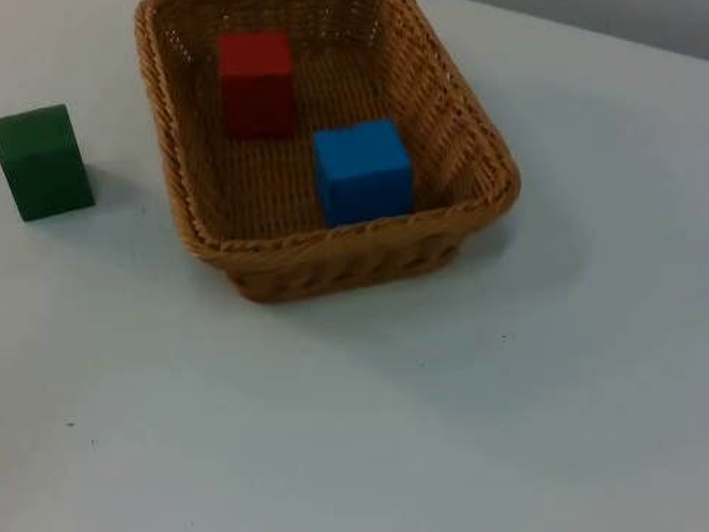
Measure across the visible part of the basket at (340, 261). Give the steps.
Real size ≈ 19.7 cm
Opposite edges: (161, 158), (472, 91)
Size in pixels = √((472 - 161)² + (158 - 91)²) = 318 px
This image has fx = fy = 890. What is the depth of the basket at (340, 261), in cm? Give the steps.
Distance = focal length · real size / size in pixels = 890 · 19.7 / 318 = 55.1 cm
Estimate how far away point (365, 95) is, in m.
0.654
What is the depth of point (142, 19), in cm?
62.4
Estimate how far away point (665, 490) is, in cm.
44.4
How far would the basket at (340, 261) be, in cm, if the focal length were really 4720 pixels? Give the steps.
Distance = focal length · real size / size in pixels = 4720 · 19.7 / 318 = 292.4 cm
